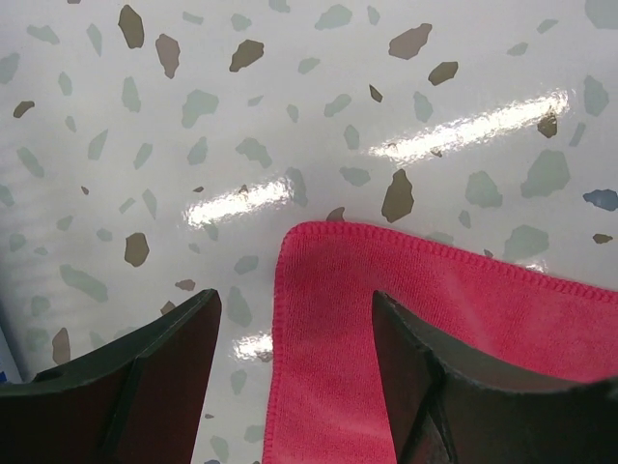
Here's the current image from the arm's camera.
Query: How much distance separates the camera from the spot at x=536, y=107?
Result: 0.167 m
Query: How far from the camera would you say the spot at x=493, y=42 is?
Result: 0.166 m
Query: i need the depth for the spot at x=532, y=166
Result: 0.171 m
